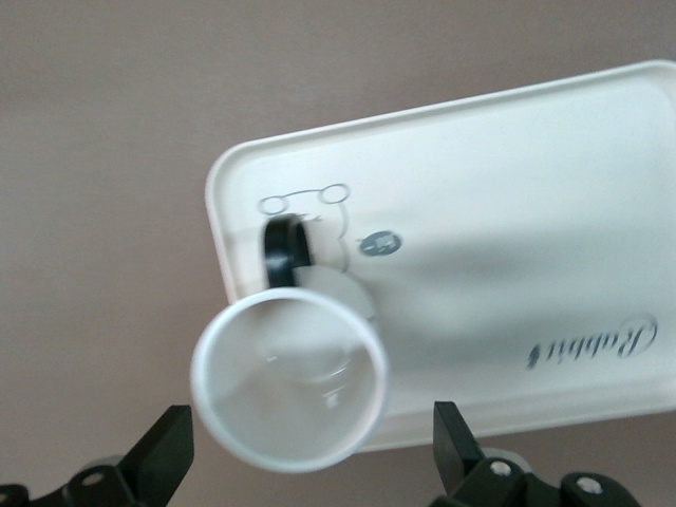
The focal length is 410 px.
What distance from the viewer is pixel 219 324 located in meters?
0.199

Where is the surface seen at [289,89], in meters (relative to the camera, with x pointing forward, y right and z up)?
(0.259, -0.033, 0.107)

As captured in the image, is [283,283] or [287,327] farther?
[287,327]

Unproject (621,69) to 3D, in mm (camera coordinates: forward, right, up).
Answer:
(248, 171, 115)

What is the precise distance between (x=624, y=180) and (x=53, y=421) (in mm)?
440

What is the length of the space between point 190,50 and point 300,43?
7.0 centimetres

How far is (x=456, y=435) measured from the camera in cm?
12.3

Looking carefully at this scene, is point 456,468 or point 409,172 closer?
point 456,468

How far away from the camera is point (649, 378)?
287 mm

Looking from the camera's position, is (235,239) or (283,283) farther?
(235,239)

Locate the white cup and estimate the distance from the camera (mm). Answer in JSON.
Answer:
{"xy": [288, 380], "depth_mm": 262}

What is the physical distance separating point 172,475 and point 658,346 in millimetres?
313

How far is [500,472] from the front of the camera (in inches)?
4.00

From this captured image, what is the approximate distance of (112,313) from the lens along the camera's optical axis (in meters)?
0.292

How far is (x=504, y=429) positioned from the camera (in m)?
0.295

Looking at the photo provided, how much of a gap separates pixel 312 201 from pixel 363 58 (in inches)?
3.72

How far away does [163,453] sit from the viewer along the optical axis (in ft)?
0.410

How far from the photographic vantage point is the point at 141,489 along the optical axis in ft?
0.369
